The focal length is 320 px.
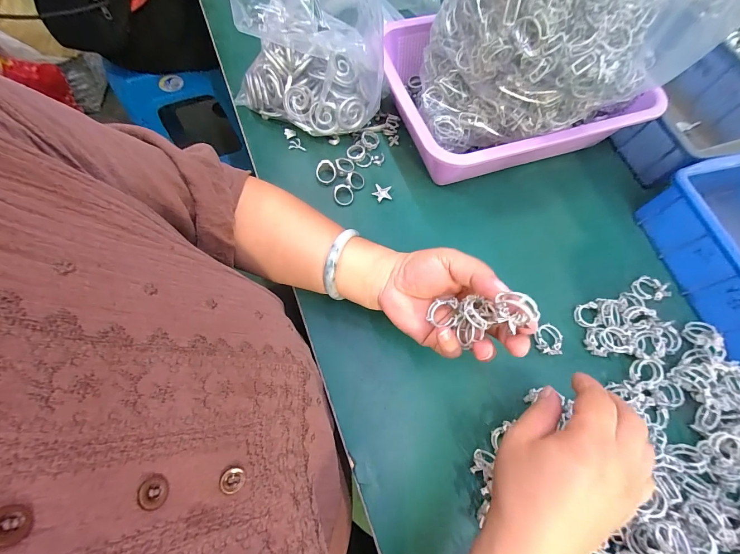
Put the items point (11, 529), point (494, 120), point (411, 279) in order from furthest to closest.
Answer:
1. point (494, 120)
2. point (411, 279)
3. point (11, 529)

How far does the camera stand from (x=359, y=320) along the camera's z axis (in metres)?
0.334

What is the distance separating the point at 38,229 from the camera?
0.139m

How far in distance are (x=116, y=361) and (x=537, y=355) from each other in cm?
34.5

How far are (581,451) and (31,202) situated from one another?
304mm

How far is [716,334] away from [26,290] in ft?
1.759

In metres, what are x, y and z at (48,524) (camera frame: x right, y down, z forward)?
(-0.115, 0.089, 0.113)

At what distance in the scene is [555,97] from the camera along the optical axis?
297 mm

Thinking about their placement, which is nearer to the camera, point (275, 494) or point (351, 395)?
point (275, 494)

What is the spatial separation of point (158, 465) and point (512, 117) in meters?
0.387

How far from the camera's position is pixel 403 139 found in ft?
1.407

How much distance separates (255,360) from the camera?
0.199m

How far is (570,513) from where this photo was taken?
17.2 centimetres

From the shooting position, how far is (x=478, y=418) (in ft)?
0.995

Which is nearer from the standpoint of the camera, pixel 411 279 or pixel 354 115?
pixel 411 279

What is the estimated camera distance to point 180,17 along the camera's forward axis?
68.6 centimetres

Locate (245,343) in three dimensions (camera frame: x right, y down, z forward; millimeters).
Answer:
(-77, 41, 198)

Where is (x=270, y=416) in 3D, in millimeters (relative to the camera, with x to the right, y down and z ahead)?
(-61, 86, 195)

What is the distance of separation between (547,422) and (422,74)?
14.94 inches

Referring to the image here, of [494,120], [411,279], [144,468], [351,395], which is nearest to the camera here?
[144,468]

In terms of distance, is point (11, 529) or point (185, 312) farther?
point (185, 312)

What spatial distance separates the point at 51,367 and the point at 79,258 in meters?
0.049

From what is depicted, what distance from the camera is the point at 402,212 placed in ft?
1.249
